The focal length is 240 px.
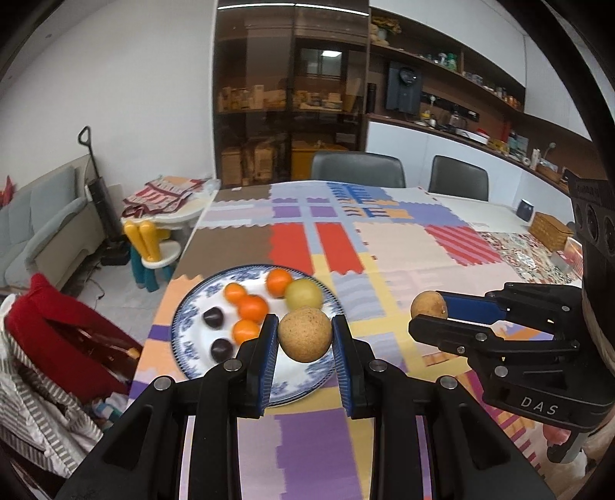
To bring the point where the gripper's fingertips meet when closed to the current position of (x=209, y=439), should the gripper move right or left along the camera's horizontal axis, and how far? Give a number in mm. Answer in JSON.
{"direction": "left", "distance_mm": 25}

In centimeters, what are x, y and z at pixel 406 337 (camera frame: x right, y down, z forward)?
(13.2, 9.9, 27.8)

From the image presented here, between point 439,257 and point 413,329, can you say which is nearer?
point 413,329

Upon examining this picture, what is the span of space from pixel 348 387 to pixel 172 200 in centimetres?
140.5

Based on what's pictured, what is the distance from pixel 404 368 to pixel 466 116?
2118 mm

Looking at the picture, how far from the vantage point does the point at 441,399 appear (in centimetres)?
5.8

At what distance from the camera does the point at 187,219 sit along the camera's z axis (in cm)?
109.4

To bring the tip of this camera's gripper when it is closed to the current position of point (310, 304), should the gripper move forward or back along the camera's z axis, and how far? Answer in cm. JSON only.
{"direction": "forward", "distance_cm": 14.6}

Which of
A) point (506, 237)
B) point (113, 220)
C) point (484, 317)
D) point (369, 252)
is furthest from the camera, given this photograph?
point (113, 220)

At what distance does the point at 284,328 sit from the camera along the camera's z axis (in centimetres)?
10.7

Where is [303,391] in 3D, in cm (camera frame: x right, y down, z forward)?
(-0.1, 12.7, 20.8)

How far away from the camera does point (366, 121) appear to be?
109.0 centimetres

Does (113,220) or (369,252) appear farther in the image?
(113,220)

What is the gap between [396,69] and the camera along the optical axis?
112.0cm

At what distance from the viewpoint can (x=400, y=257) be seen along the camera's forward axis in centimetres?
42.5

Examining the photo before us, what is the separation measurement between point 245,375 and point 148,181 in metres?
1.88

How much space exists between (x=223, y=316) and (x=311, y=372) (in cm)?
12.5

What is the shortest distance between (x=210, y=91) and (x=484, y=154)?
1788mm

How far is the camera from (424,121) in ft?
4.29

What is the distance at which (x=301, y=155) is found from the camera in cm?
123.1

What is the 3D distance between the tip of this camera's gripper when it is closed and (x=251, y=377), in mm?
60

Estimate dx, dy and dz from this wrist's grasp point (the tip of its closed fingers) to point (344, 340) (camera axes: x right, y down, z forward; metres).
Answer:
(0.017, -0.001, -0.034)

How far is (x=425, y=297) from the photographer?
0.490 feet

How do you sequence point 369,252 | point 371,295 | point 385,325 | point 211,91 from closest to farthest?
point 385,325
point 371,295
point 369,252
point 211,91

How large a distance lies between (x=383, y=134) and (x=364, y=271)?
3.458ft

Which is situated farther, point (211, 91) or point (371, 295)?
point (211, 91)

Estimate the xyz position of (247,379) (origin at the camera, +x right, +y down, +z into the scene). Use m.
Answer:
(-0.020, 0.041, 0.074)
